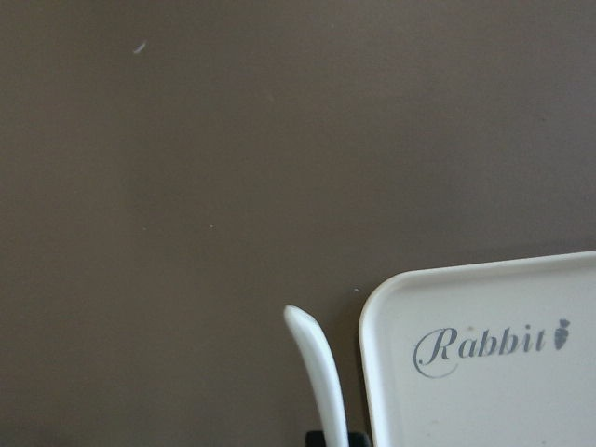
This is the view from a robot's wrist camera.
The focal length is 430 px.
Prompt: Distance between point column 306, row 269 and point column 60, row 164 please
A. 24.4 in
B. 13.0 in
C. 6.9 in
D. 45.9 in
Response: C

Prompt: Distance between point column 102, row 329 and point column 171, row 250 please
A. 4.5 in
B. 2.7 in
Response: B

Prompt: Distance between point column 249, row 315 and point column 102, row 417 please
A. 2.4 in
B. 4.5 in
C. 16.0 in
D. 8.5 in
Response: B

Prompt: Depth estimate for point column 102, row 329, please.
A. 2.2 in
B. 23.7 in
C. 4.9 in
D. 10.8 in
Response: D

Prompt: Is point column 60, row 164 out past 8.1 in from the camera?
A. No
B. Yes
Response: B

Prompt: Estimate the camera's range to point column 102, row 417.
A. 2.6 in
B. 5.3 in
C. 10.7 in
Response: C

Prompt: Depth to point column 306, row 269, please.
A. 10.2 in
B. 4.7 in
C. 22.5 in
D. 2.1 in
Response: A

Prompt: What's the depth to point column 169, row 203?
A. 5.2 in
B. 10.7 in
Response: B

